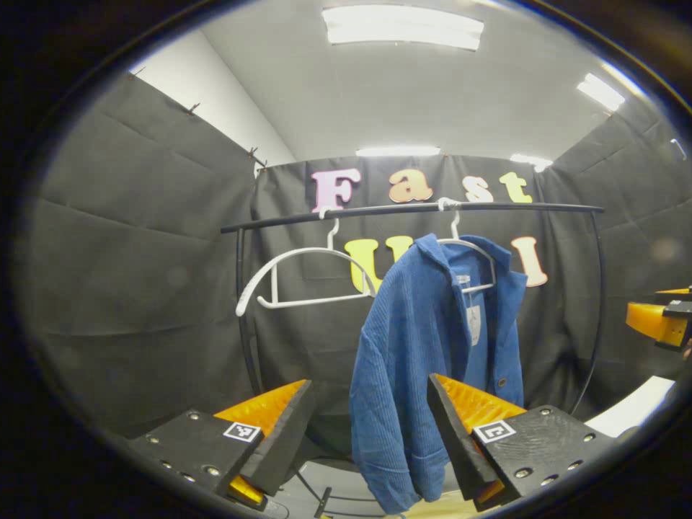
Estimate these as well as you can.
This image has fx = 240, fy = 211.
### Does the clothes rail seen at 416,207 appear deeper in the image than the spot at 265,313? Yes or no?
no

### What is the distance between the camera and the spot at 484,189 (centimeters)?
roughly 124.0 centimeters

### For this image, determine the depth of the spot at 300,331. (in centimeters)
roughly 107.0 centimeters

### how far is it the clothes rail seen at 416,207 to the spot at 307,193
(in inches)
roughly 39.4 inches

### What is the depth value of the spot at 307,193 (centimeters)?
roughly 133.8 centimeters

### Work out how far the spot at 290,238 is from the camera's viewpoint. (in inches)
roughly 48.5 inches

